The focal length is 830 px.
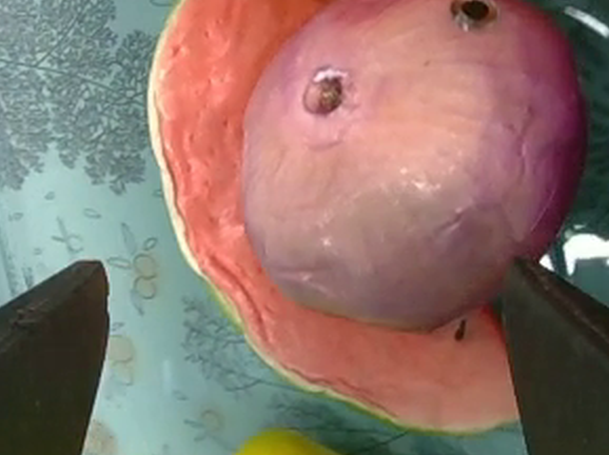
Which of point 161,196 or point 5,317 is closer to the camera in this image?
point 5,317

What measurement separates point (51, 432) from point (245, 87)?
11.1cm

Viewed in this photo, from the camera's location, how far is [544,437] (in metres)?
0.126

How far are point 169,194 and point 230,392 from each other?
0.099 metres

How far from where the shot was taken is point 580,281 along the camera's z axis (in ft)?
0.723

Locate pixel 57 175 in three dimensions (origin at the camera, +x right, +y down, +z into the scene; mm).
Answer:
(-88, -19, 297)

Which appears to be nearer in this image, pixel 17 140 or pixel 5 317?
pixel 5 317

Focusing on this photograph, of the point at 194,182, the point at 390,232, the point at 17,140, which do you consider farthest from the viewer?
the point at 17,140

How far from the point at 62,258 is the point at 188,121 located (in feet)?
0.395

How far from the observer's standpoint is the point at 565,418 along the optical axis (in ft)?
0.378

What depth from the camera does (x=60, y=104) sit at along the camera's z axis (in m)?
0.287

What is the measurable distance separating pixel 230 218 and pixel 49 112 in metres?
0.115

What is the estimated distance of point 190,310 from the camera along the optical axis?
0.285m

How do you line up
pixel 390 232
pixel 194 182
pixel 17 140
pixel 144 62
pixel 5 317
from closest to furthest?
1. pixel 5 317
2. pixel 390 232
3. pixel 194 182
4. pixel 144 62
5. pixel 17 140

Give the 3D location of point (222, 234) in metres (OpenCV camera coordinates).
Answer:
(-0.021, 0.002, 0.210)

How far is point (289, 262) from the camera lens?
0.541 feet

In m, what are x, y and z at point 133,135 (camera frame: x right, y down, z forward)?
(-0.057, -0.031, 0.276)

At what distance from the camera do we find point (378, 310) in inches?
6.23

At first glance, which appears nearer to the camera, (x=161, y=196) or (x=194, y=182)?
(x=194, y=182)

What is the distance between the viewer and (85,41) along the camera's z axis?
0.902ft

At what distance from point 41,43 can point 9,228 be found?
7.4cm

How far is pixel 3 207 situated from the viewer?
31.4cm
